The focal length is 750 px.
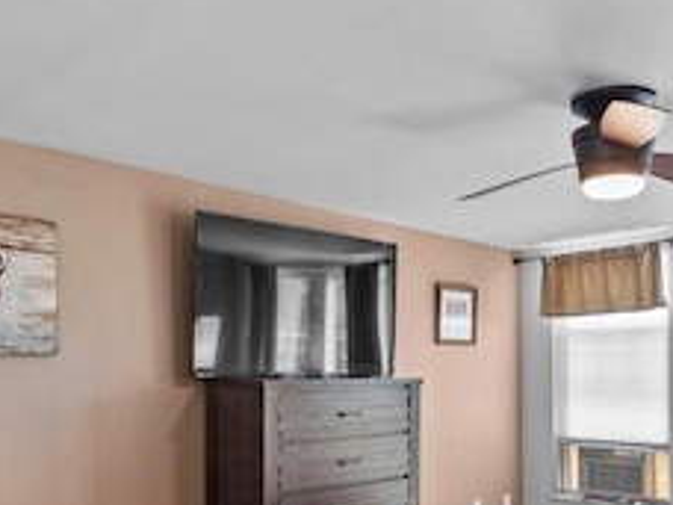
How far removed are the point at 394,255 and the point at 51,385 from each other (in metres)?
2.05

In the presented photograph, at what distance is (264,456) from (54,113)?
1.63 m

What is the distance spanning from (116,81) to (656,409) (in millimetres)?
3956

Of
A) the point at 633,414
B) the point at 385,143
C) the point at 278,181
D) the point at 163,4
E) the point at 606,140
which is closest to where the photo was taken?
the point at 163,4

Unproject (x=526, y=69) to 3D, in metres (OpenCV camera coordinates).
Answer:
(0.60, -0.54, 2.44)

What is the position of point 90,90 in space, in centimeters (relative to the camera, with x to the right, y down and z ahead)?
(-84, -52, 276)

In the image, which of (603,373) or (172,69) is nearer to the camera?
(172,69)

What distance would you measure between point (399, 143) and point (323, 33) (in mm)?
1015

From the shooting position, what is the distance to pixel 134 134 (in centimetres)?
321

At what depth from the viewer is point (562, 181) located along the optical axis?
372 centimetres

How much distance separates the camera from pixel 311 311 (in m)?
4.04

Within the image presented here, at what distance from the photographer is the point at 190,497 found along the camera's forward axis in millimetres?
3571

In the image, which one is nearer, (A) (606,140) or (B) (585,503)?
(A) (606,140)

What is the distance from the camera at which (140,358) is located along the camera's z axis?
11.5ft

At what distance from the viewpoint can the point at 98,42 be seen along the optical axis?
7.84 feet

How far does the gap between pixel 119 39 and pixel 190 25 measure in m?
0.26

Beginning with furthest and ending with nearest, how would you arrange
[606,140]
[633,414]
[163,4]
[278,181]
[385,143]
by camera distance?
[633,414], [278,181], [385,143], [606,140], [163,4]

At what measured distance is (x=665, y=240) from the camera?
482 cm

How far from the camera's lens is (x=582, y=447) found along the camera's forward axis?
522 cm

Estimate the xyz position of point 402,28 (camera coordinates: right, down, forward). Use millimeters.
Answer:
(191, -595, 2213)

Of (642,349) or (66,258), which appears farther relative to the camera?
(642,349)

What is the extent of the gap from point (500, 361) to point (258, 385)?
8.34 feet

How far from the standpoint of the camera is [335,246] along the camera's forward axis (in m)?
4.18
